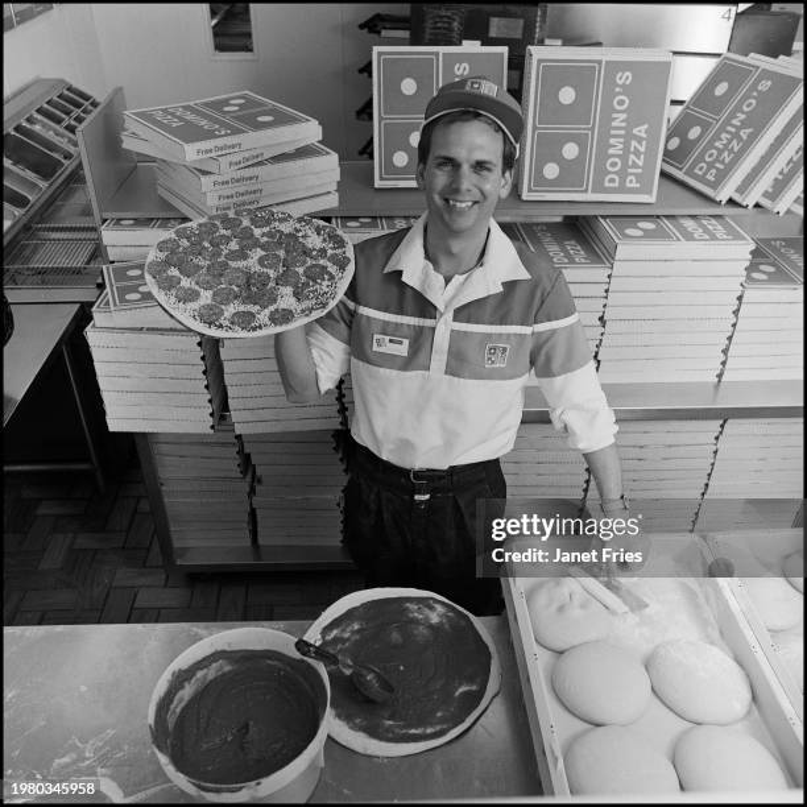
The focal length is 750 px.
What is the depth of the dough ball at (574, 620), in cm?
136.9
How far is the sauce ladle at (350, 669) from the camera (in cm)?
128.0
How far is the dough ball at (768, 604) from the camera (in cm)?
133.2
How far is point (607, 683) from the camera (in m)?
1.263
